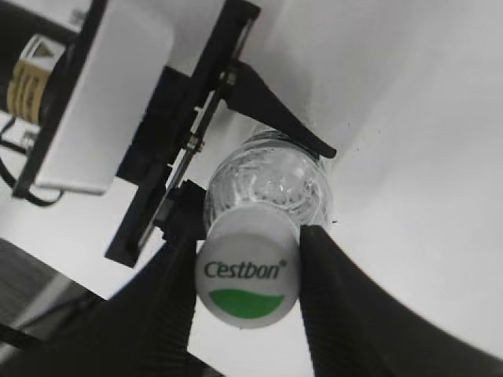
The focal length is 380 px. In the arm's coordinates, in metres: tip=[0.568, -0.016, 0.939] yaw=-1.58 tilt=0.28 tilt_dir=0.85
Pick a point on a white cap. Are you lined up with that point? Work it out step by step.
White cap: pixel (247, 276)
Going straight down, the gripper lands at: (249, 254)
Offset right in the image ~ 0.004 m
Offset up in the image ~ 0.004 m
Image right, in the arm's axes = (cos(yaw), sin(yaw)) = (cos(-1.58), sin(-1.58)) = (-0.009, -1.000)
Image up, in the arm's axes = (-sin(yaw), cos(yaw)) = (1.000, -0.009)
Move = offset right * image right + offset up * image up = 0.004 * (-0.009, -1.000) + 0.004 * (1.000, -0.009) = (0.004, -0.004) m
Target = tip + move = (0.568, -0.016) + (0.004, -0.004) = (0.572, -0.020) m
Length of the move = sqrt(0.004**2 + (-0.004)**2) = 0.006 m
Lined up (within 0.02 m)? 0.006 < 0.02, so yes
